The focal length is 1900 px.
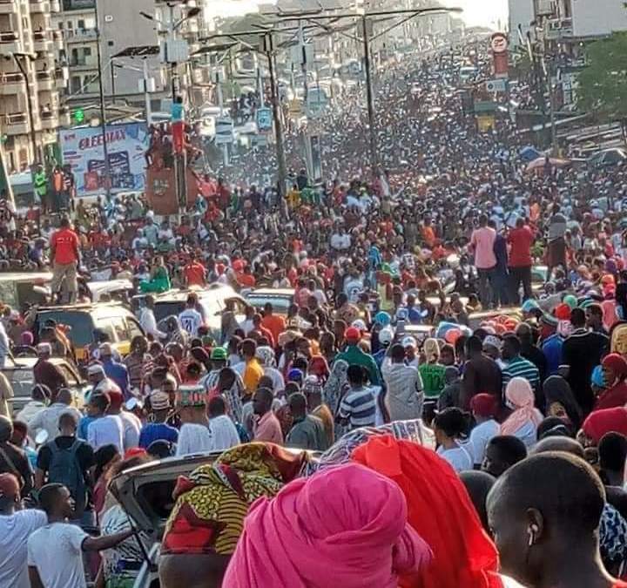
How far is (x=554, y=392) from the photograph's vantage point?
1114 cm

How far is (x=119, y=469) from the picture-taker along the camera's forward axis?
23.8 feet

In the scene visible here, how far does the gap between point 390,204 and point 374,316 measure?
823 inches

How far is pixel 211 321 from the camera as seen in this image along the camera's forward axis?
22.6 metres

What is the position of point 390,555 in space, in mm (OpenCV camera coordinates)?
(128, 434, 3158)

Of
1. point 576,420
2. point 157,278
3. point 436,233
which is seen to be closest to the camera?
point 576,420

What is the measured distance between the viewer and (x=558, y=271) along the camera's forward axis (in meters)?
24.9

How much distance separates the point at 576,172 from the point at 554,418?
54163mm

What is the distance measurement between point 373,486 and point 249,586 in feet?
0.87

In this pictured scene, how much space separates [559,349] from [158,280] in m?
14.7

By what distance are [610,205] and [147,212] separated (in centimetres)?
1150

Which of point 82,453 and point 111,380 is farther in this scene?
point 111,380

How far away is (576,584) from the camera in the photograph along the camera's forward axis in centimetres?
386

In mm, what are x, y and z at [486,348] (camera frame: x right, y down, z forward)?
(1267, 396, 13945)

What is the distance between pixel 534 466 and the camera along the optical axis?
163 inches

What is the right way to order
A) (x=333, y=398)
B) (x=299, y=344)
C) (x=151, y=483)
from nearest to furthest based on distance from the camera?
(x=151, y=483) → (x=333, y=398) → (x=299, y=344)

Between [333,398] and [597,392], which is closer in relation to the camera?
[597,392]

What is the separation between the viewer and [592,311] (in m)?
15.4

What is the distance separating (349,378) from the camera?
13.0 metres

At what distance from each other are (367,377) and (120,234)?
28754 mm

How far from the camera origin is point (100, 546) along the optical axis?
7395 millimetres

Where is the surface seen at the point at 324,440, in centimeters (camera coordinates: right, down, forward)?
(7, 90, 1166)

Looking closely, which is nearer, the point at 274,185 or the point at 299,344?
the point at 299,344
